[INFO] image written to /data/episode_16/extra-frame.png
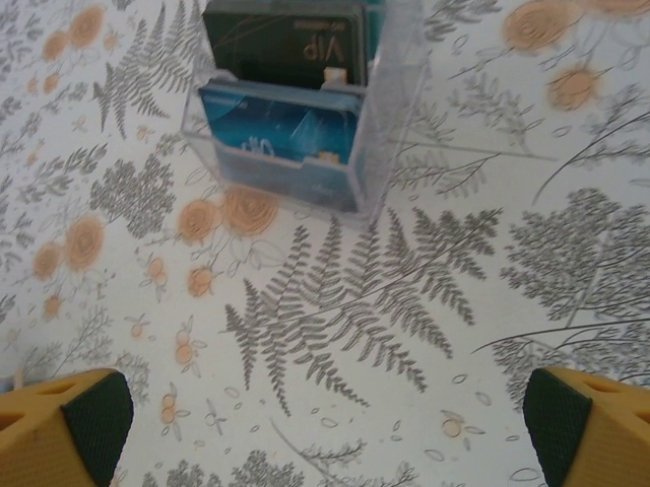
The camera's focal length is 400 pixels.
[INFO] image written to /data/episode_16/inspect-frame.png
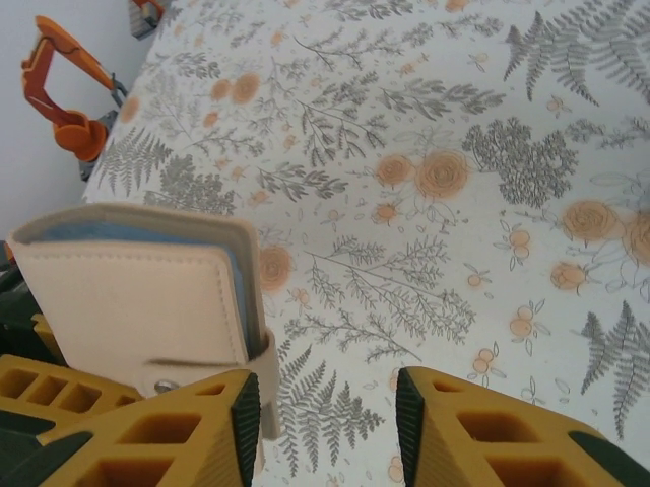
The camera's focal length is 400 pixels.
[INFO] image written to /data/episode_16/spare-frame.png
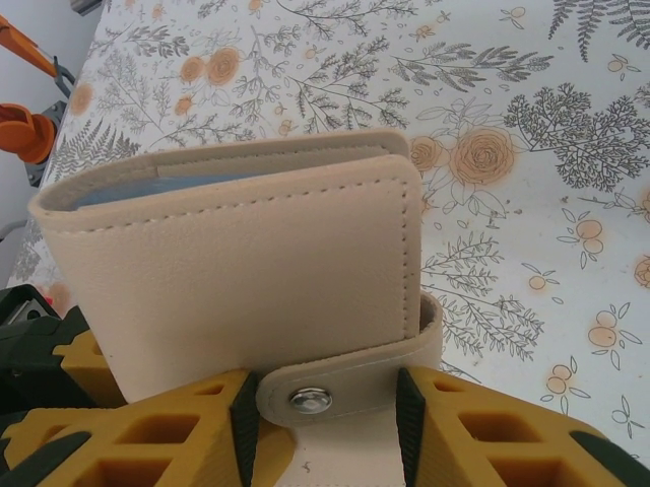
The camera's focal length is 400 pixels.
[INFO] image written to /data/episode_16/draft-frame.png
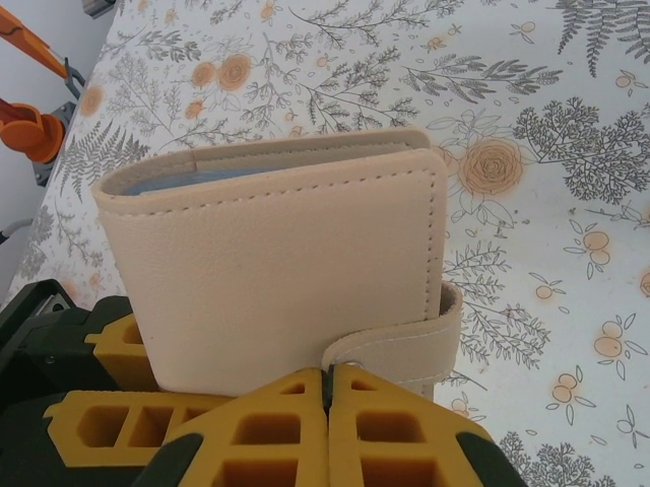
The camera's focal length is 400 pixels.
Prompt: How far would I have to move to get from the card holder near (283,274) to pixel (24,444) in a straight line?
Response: The vector from the card holder near (283,274) to pixel (24,444) has a length of 0.073 m.

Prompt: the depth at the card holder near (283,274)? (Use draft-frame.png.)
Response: From the lens, the card holder near (283,274) is about 0.082 m away.

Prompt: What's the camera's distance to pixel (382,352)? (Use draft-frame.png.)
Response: The range from the camera to pixel (382,352) is 0.093 m.

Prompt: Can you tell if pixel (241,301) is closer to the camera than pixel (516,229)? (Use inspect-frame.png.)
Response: yes

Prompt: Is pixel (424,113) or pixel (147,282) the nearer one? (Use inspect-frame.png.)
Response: Comparing pixel (424,113) with pixel (147,282), the nearer to the camera is pixel (147,282).

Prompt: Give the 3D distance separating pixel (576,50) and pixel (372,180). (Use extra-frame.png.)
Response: A straight line from pixel (576,50) to pixel (372,180) would be 0.112 m long.

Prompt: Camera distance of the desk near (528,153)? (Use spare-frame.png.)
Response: The depth of the desk near (528,153) is 0.254 m.

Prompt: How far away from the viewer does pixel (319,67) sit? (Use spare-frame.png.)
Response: Pixel (319,67) appears at a camera distance of 0.336 m.

